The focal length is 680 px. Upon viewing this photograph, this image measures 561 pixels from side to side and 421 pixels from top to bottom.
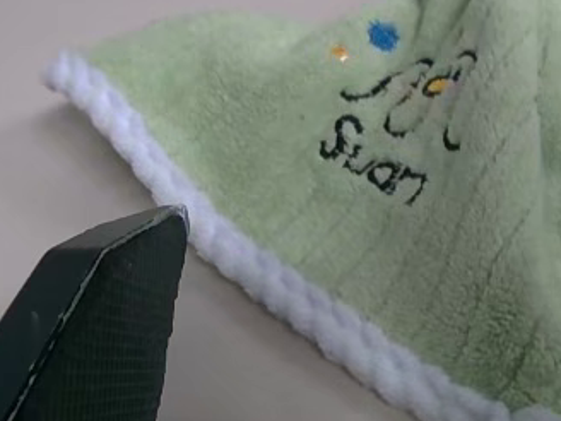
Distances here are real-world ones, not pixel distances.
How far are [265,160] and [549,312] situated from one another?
3.40 inches

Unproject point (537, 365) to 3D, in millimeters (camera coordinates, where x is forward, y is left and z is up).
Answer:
(136, -53, -32)

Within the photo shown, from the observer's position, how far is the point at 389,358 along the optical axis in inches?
5.90

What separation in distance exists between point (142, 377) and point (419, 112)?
0.388ft

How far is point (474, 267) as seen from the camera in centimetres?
15.2

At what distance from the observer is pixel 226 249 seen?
179mm

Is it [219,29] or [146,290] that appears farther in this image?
[219,29]

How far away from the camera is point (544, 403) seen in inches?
5.24

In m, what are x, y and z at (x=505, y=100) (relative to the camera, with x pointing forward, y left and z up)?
(0.166, -0.057, 0.028)

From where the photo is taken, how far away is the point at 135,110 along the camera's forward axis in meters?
0.20

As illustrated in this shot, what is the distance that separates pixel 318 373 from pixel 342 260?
2.9 cm

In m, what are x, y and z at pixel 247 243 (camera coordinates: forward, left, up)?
(0.179, 0.008, -0.009)

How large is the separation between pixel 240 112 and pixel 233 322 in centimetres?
6.1

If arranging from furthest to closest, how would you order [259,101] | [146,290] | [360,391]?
[259,101] > [360,391] > [146,290]

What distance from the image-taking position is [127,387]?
0.08 meters

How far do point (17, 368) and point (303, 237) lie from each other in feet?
0.38

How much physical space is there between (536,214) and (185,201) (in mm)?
92

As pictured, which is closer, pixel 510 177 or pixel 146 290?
pixel 146 290

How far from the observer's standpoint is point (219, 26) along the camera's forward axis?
206mm

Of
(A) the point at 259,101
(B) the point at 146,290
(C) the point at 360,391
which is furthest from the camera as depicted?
(A) the point at 259,101

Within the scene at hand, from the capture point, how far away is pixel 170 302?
0.330 ft

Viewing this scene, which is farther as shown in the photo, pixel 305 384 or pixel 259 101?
pixel 259 101

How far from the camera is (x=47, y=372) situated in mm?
65
